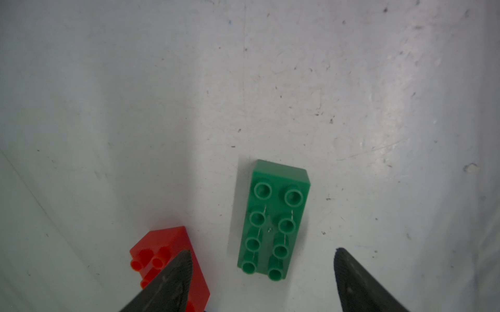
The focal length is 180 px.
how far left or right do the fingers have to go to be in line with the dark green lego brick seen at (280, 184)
1.1 cm right
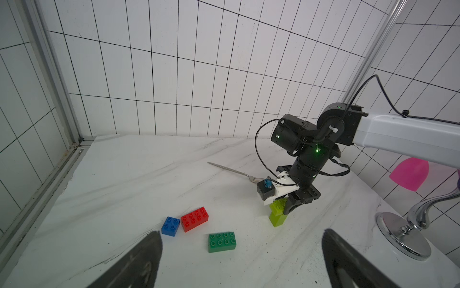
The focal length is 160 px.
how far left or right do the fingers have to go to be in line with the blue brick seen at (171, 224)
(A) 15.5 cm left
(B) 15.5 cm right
(A)
